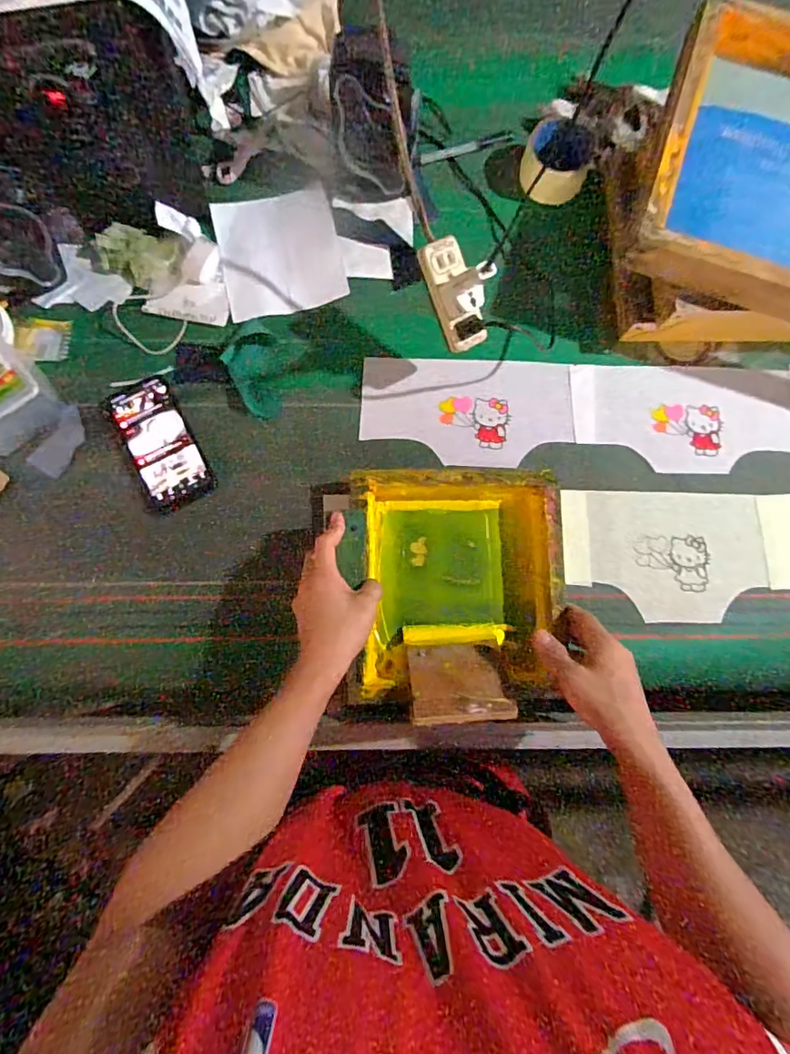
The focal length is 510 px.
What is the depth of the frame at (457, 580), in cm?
56.2
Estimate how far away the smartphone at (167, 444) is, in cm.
59.8
